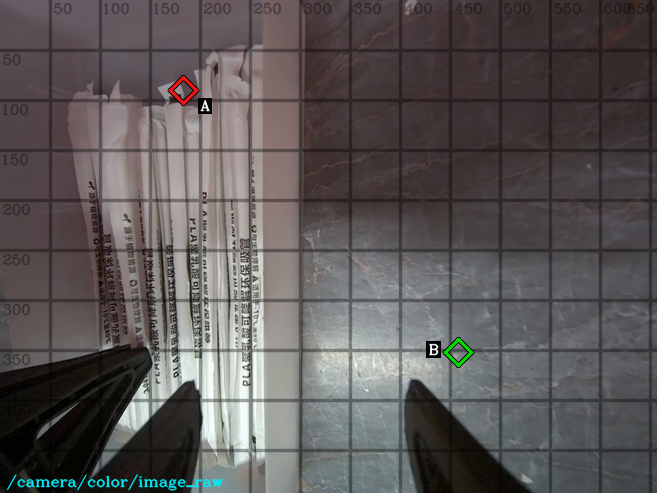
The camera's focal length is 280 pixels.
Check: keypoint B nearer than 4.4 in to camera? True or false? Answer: False
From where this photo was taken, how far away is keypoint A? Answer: Around 6.3 in
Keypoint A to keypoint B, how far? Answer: Around 8.6 in
